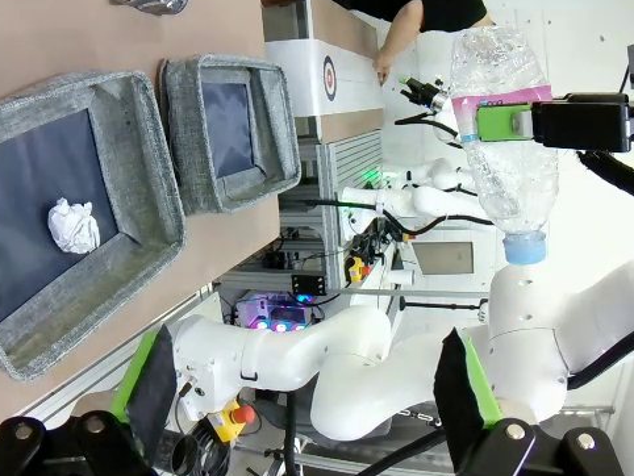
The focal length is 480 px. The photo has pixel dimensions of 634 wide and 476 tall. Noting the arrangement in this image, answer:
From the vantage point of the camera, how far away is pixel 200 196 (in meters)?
0.681

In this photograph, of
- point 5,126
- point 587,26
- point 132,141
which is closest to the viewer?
point 5,126

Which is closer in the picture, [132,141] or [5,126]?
[5,126]

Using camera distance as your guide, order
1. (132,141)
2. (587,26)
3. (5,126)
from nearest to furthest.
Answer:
1. (5,126)
2. (132,141)
3. (587,26)

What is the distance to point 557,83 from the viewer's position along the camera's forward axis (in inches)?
82.31

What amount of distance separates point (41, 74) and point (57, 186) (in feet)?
0.448

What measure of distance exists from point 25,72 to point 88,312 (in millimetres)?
287

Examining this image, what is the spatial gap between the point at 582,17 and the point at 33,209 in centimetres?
246.9

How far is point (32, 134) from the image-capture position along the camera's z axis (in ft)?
1.493

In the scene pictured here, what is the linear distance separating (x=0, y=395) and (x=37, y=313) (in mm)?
106

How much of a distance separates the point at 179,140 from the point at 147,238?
150 millimetres

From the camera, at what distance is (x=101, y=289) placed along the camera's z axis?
53.8cm

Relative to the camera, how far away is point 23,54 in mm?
438

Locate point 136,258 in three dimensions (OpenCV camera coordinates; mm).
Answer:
(-238, 28, 598)

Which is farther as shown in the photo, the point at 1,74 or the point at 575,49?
the point at 575,49

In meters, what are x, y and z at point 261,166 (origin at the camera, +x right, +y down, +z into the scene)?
(-0.106, -0.137, 0.900)

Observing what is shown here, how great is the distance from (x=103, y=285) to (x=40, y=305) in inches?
3.53

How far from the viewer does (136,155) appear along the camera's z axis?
582 mm

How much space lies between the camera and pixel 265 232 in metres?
1.043

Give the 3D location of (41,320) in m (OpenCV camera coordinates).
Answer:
(-0.311, 0.096, 0.475)

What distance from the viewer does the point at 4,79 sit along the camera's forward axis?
419 millimetres

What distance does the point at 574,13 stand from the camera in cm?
196.7

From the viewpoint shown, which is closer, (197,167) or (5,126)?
(5,126)
